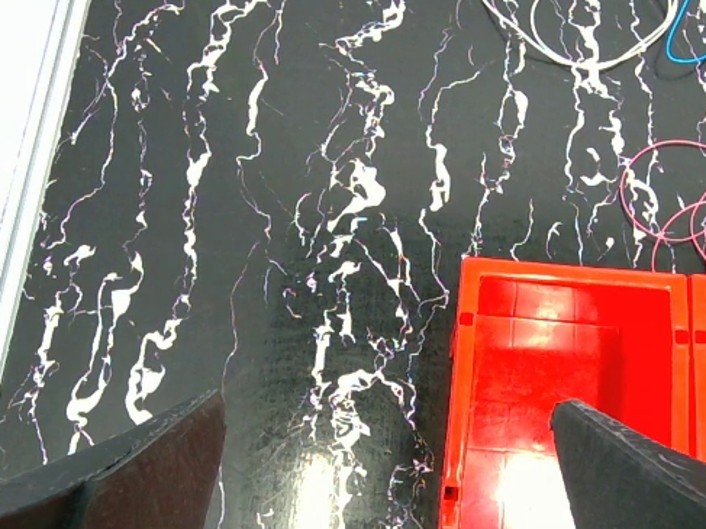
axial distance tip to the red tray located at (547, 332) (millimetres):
161
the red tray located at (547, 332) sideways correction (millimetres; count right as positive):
98
